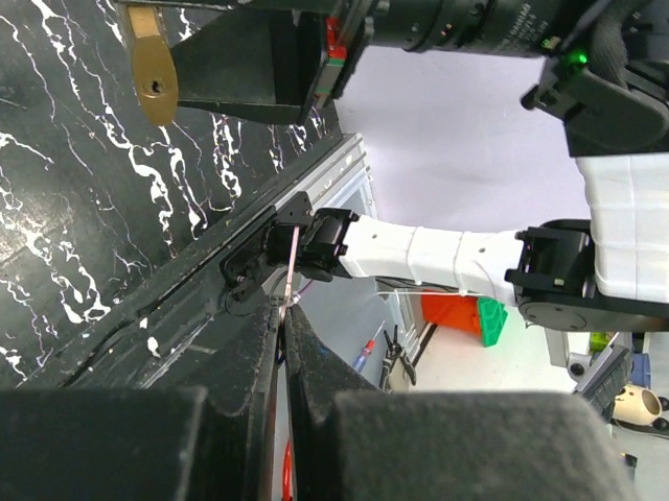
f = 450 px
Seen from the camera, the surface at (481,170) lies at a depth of 29.5 in.
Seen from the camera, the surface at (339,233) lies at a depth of 21.8 in.
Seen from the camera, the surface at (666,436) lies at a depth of 97.1 in.
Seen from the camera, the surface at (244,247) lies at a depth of 23.7 in.
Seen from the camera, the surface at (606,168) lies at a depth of 10.9 in.
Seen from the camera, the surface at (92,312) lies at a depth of 17.2 in.
